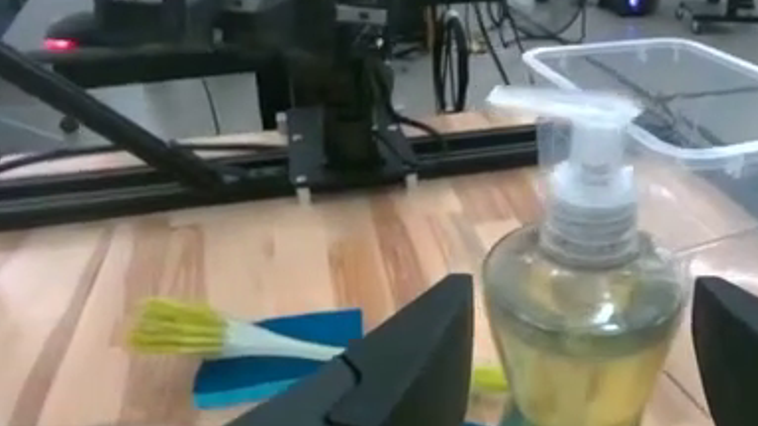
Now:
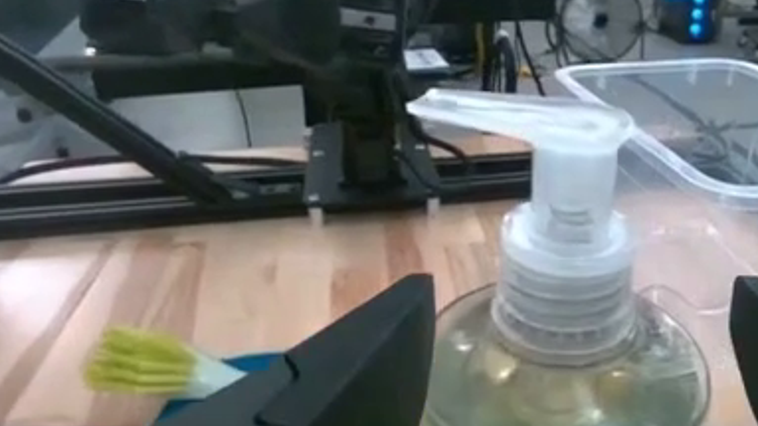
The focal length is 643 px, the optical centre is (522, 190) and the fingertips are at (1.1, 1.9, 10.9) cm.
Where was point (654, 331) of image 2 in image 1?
[650, 250]
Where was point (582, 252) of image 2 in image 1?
[605, 192]
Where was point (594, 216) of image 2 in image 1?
[611, 169]
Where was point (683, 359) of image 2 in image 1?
[669, 271]
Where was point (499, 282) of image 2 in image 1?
[549, 215]
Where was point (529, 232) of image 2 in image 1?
[568, 180]
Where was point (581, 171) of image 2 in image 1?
[602, 139]
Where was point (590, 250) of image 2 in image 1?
[610, 190]
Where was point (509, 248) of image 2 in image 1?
[555, 191]
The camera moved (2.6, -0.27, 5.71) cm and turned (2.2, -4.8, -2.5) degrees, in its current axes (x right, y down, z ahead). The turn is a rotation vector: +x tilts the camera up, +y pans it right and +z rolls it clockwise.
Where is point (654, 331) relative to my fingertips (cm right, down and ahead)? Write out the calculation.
Same point in image 1: (650, 250)
Lens distortion: small
Corrected for the turn = (650, 250) rotated by (-2.2, 4.8, 2.5) degrees = (704, 283)
Disparity in x = 704 - 654 = 50 px
Pixels from centre = 704 - 522 = 182 px
Depth = (focal length * move right - pixels from centre * move ahead) / disparity = (643 * 2.6 - 182 * 5.71) / 50 = (1671.8 - 1039.22) / 50 = 632.58 / 50 = 12.7 cm
Right of the camera = (x - centre x) * depth / focal length = (654 - 522) * 12.7 / 643 = 2.6 cm
Down from the camera = (y - centre y) * depth / focal length = (331 - 190) * 12.7 / 643 = 2.8 cm
Offset = (right, down, depth) - fingertips = (2.6, 2.8, 12.7) - (1.1, 1.9, 10.9) = (1.5, 0.9, 1.8) cm
If I closed now, would that point be between the fingertips? maybe
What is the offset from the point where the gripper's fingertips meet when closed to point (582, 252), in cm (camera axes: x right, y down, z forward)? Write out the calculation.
Same point in image 1: (605, 192)
Lens distortion: small
Corrected for the turn = (605, 192) rotated by (-2.2, 4.8, 2.5) degrees = (660, 222)
Disparity in x = 660 - 582 = 78 px
Pixels from centre = 660 - 522 = 138 px
Depth = (focal length * move right - pixels from centre * move ahead) / disparity = (643 * 2.6 - 138 * 5.71) / 78 = (1671.8 - 787.98) / 78 = 883.82 / 78 = 11.3 cm
Right of the camera = (x - centre x) * depth / focal length = (582 - 522) * 11.3 / 643 = 1.1 cm
Down from the camera = (y - centre y) * depth / focal length = (252 - 190) * 11.3 / 643 = 1.1 cm
Offset = (right, down, depth) - fingertips = (1.1, 1.1, 11.3) - (1.1, 1.9, 10.9) = (0.0, -0.8, 0.4) cm
If I closed now, would that point be between the fingertips? maybe
